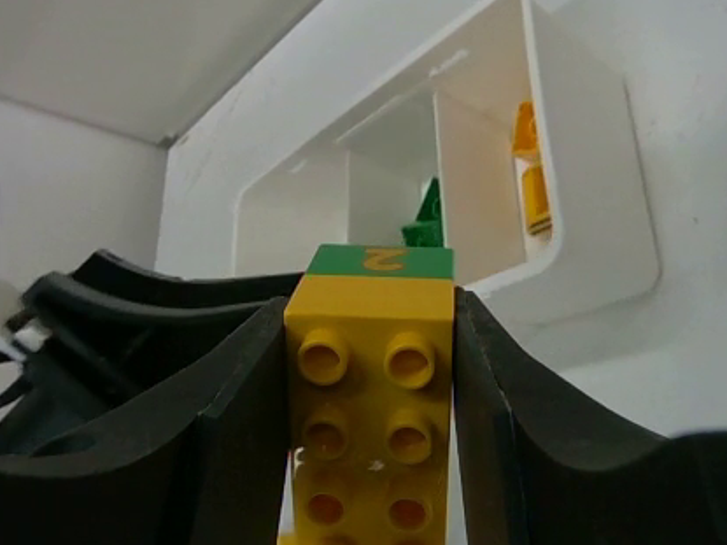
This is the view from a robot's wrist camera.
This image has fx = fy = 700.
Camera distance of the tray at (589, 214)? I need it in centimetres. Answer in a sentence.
The distance from the camera to the tray at (589, 214) is 27.8 centimetres.
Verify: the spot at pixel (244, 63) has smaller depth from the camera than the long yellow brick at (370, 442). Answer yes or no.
No
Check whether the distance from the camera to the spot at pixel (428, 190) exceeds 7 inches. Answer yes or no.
Yes
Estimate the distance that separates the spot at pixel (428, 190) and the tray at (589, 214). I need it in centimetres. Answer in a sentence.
The direct distance between the spot at pixel (428, 190) and the tray at (589, 214) works out to 16.3 centimetres.
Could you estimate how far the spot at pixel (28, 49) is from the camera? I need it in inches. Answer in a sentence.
Along the camera's viewing axis, the spot at pixel (28, 49) is 31.7 inches out.
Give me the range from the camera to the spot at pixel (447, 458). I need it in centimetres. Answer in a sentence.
From where the picture was taken, the spot at pixel (447, 458) is about 13.5 centimetres away.
